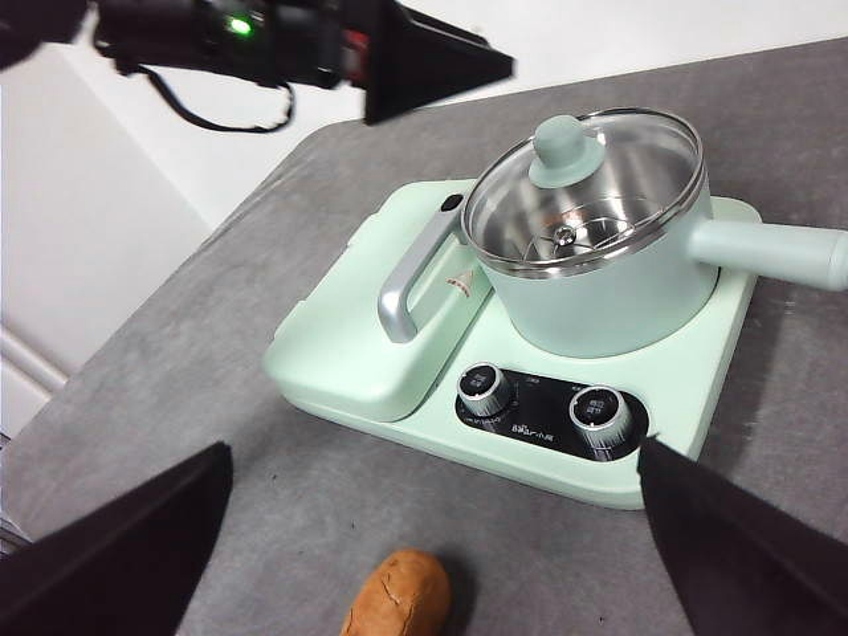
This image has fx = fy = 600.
If you walked around to the far side and faced the camera, would the lid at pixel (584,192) be on your right or left relative to the potato?
left
Reading the photo row by row from the top, which of the potato or the lid would you reach first?
the lid
If x-coordinates increased from the right edge toward the left edge, would the potato have a lower x-coordinate than the lid?
no
